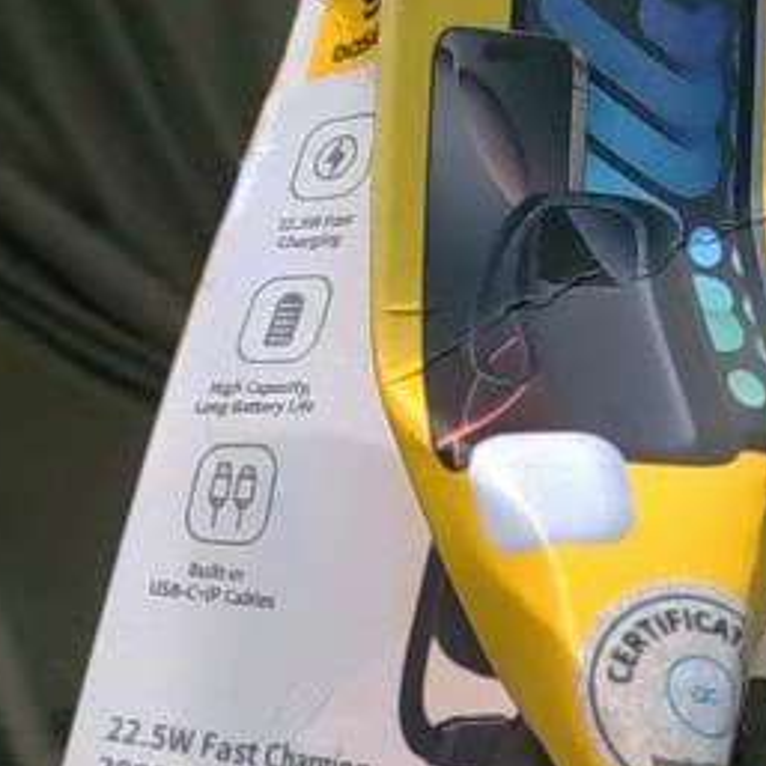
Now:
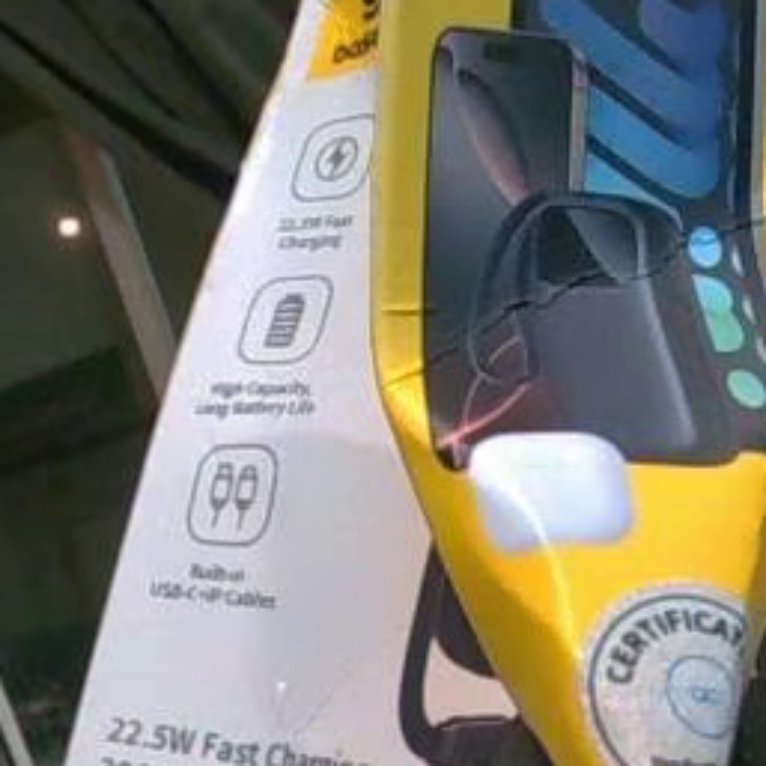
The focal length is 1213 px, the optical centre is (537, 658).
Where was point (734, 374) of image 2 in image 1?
moved
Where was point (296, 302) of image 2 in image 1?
moved
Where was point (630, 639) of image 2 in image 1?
moved
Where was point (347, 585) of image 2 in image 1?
moved
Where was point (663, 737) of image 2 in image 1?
moved
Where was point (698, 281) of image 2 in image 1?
moved
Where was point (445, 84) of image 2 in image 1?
moved
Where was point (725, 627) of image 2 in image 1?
moved
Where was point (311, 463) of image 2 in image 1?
moved
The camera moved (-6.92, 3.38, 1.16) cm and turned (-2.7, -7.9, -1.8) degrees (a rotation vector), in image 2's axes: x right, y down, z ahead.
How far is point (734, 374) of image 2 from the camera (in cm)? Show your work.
Match in image 1: it moved, so can't triangulate
Depth by eye ≈ 8.7 cm
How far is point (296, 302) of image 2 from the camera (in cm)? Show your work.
Match in image 1: it moved, so can't triangulate
Depth by eye ≈ 14.4 cm
